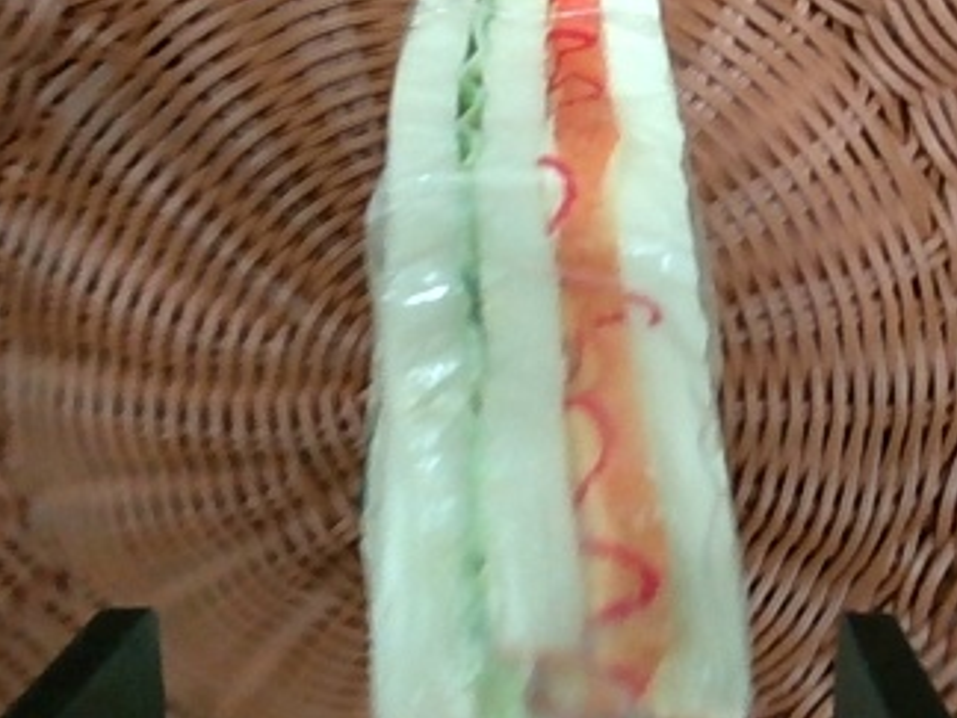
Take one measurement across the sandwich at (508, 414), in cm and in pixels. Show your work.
True span ≈ 4.9 cm
Opposite edges: (373, 431), (713, 389)
Apparent span = √((713 − 373)² + (431 − 389)²) = 343 px
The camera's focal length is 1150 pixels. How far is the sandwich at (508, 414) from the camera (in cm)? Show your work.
Distance = focal length × true span / apparent span = 1150 × 4.9 / 343 = 16.4 cm
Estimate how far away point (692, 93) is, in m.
0.241
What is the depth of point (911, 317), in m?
0.250
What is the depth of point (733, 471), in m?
0.258
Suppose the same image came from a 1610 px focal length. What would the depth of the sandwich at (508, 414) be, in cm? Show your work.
Distance = focal length × true span / apparent span = 1610 × 4.9 / 343 = 23.0 cm
